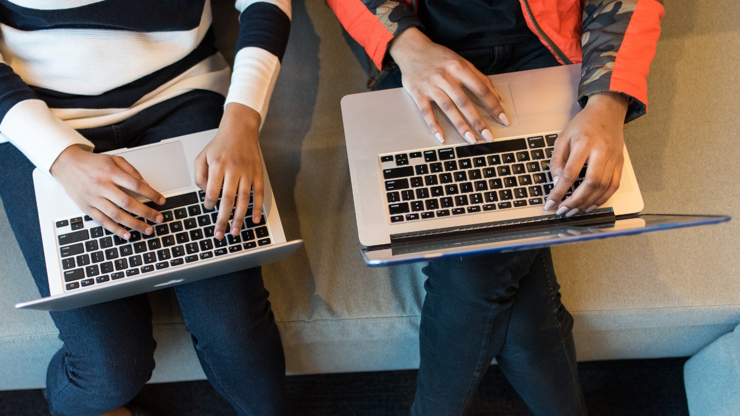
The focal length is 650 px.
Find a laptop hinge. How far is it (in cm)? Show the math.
Location: (502, 227)
Edges: (391, 241), (615, 216)
Size in the image = √((615 - 391)² + (241 - 216)²) = 225 px
Real size ≈ 27.4 cm
Distance from the camera = focal length × real size / size in the image = 650 × 27.4 / 225 = 79.2 cm
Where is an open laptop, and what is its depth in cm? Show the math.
Location: (475, 177)
Edges: (351, 171), (727, 218)
Size in the image = √((727 - 351)² + (218 - 171)²) = 379 px
Real size ≈ 47.1 cm
Distance from the camera = focal length × real size / size in the image = 650 × 47.1 / 379 = 80.8 cm
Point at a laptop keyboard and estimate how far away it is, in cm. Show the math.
Location: (154, 248)
Edges: (59, 258), (265, 223)
Size in the image = √((265 - 59)² + (258 - 223)²) = 209 px
Real size ≈ 25.9 cm
Distance from the camera = focal length × real size / size in the image = 650 × 25.9 / 209 = 80.6 cm
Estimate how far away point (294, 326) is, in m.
0.956
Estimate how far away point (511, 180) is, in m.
0.803
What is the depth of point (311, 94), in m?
1.086
